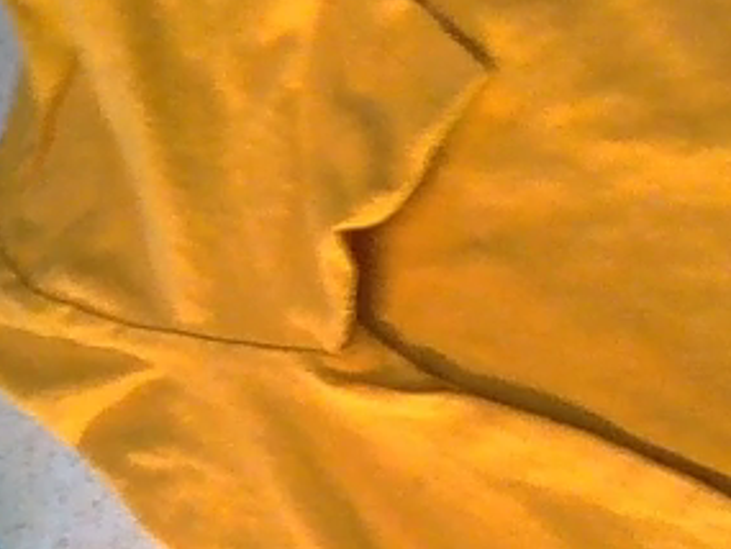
* **pixel (714,547) vs pixel (52,365) farther:** pixel (52,365)
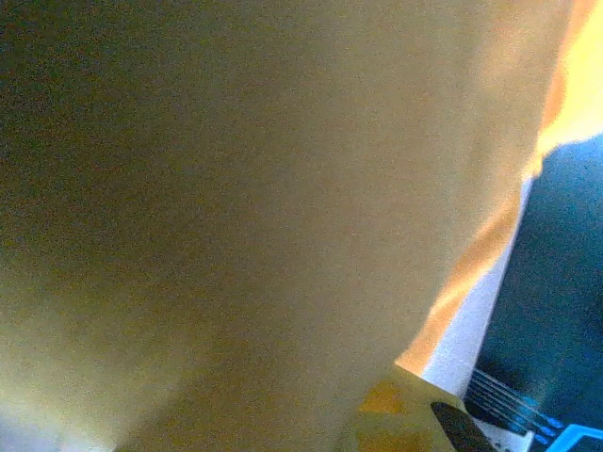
* **pixel (513,398) vs pixel (546,249) farther:** pixel (513,398)
